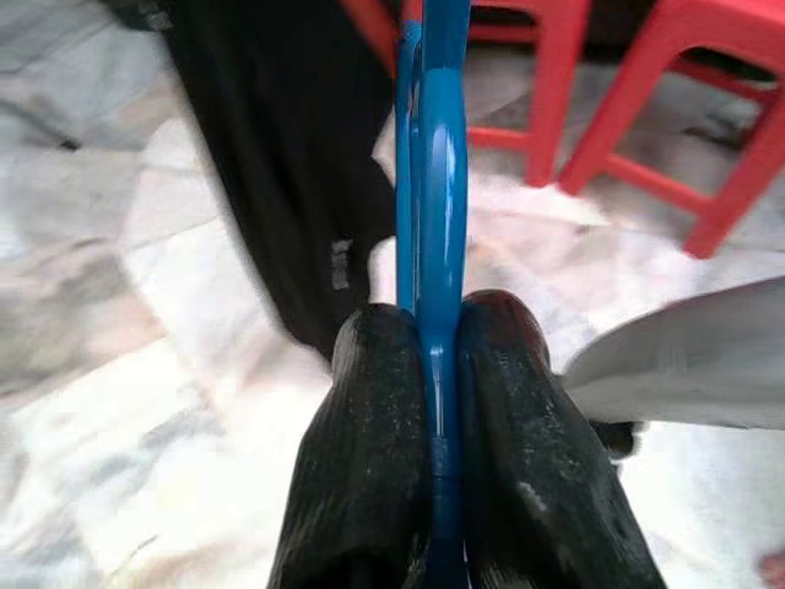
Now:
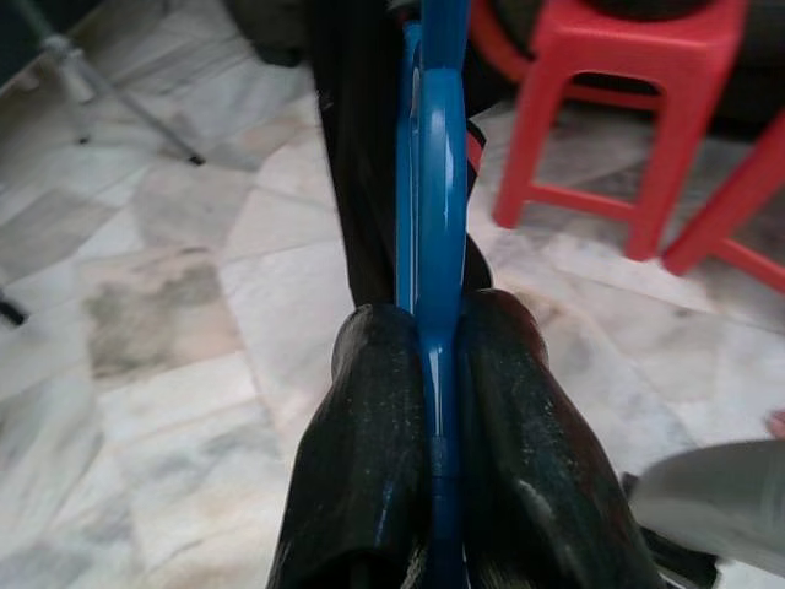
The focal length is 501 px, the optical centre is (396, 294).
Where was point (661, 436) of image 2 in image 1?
[578, 342]
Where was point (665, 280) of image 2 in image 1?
[563, 202]
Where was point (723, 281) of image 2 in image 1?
[612, 195]
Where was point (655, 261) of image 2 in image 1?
[552, 186]
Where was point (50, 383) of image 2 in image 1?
out of view
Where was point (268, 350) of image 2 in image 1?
[192, 332]
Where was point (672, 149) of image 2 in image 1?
[553, 75]
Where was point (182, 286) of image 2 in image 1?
[82, 283]
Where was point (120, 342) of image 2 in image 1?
[23, 355]
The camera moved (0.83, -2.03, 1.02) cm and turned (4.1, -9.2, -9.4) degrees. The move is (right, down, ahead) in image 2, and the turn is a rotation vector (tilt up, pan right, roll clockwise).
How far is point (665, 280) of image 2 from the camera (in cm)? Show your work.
Same point in image 1: (563, 202)
Lens distortion: small
Without the rotation = (563, 202) rotated by (-4.1, 9.2, 9.4) degrees = (667, 270)
Shift in y = 270 - 280 = -10 px
Pixels from centre = 270 - 294 = -24 px
Depth = (focal length · move down - pixels from centre · move ahead) / shift = (501 · (-2.03) - (-24) · 1.02) / (-10) = (-1017.03 - (-24.48)) / (-10) = -992.55 / (-10) = 99.3 cm
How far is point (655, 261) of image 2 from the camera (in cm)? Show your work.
Same point in image 1: (552, 186)
Lens distortion: small
Without the rotation = (552, 186) rotated by (-4.1, 9.2, 9.4) degrees = (657, 252)
Shift in y = 252 - 261 = -9 px, too small to triangulate
Estimated depth ≈ 101.1 cm
